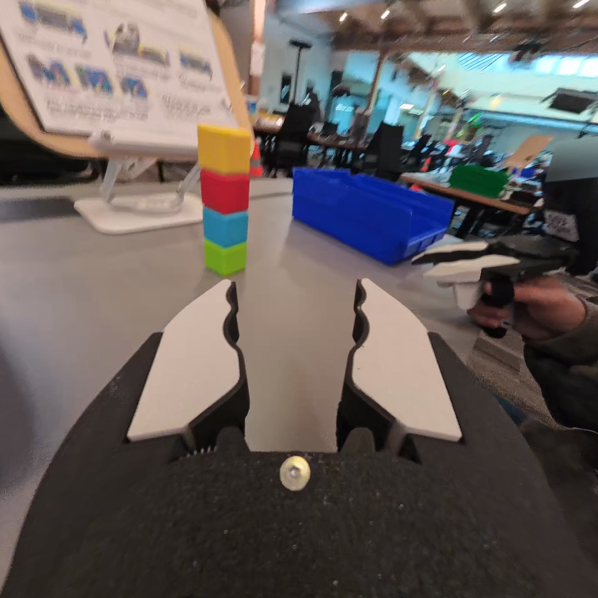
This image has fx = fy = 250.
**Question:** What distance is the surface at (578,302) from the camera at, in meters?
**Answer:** 0.278 meters

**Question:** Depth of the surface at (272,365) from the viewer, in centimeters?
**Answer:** 23.5 centimeters

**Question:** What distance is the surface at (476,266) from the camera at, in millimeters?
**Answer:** 271 millimeters

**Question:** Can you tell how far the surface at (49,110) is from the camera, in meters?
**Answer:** 0.282 meters

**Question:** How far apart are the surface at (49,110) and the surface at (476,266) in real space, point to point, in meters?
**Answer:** 0.504 meters

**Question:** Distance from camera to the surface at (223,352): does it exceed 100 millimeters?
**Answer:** no

